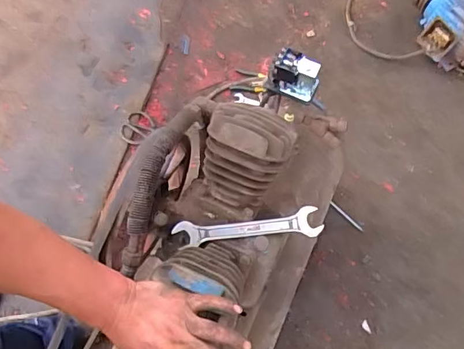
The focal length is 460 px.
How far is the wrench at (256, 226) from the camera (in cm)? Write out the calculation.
Edges: (170, 232), (308, 221)
Physical size parallel to the image plane ≈ 19.8 cm
Size in pixels = √((308 - 170)² + (232 - 221)²) = 138 px
Distance from the camera = focal length · physical size / size in pixels = 460 · 19.8 / 138 = 66.0 cm
